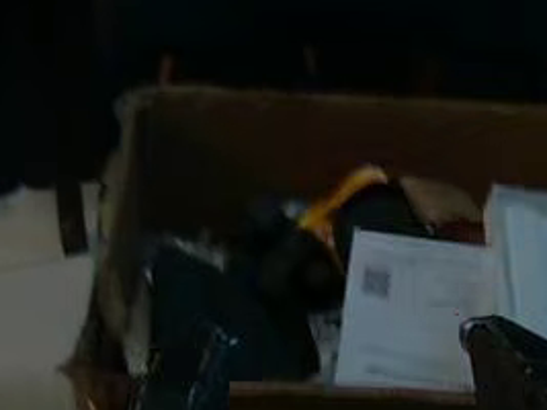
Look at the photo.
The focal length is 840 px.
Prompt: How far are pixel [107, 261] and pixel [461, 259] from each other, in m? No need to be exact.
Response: Estimated: 0.23 m.

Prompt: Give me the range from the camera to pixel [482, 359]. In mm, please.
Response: Looks like 104 mm.

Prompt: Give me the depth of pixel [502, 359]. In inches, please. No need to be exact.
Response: Roughly 4 in from the viewpoint.

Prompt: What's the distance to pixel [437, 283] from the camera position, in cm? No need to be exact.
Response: It's 55 cm away.

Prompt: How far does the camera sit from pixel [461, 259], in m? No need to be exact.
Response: I'd estimate 0.56 m.

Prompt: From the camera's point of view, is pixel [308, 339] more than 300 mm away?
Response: yes

